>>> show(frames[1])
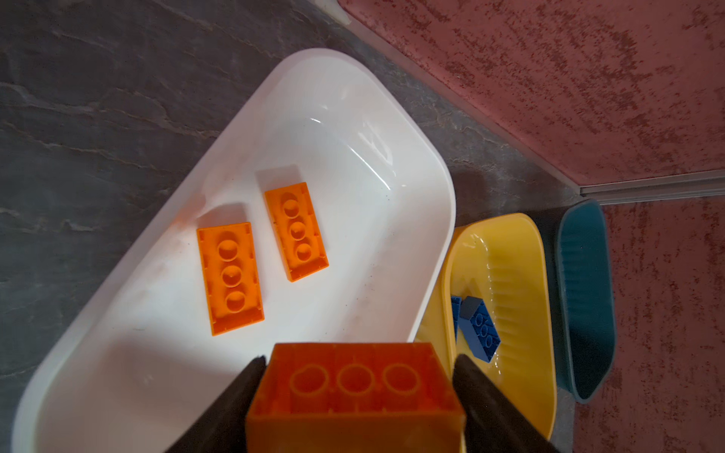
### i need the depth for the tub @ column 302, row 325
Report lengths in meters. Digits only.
0.204

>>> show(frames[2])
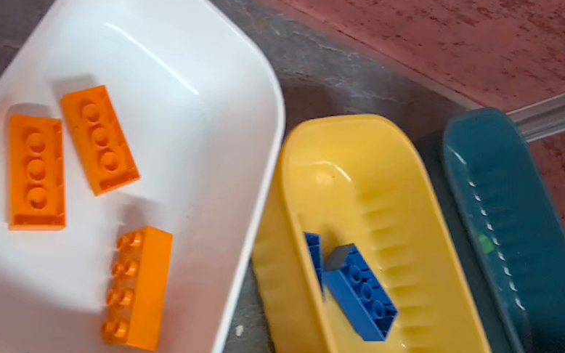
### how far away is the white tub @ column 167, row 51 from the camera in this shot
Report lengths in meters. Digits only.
0.349

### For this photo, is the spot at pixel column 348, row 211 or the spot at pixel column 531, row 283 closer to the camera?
spot at pixel column 348, row 211

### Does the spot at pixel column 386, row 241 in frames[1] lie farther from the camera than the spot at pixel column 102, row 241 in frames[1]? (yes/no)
yes

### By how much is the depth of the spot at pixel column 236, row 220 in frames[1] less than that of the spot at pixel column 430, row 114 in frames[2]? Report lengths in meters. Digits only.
0.444

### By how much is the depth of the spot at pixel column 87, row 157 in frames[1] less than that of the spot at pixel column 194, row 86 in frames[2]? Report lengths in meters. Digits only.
0.222

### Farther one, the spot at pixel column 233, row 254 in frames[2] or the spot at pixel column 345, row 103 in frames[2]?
spot at pixel column 345, row 103 in frames[2]

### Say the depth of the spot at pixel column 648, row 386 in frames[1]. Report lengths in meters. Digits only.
0.449

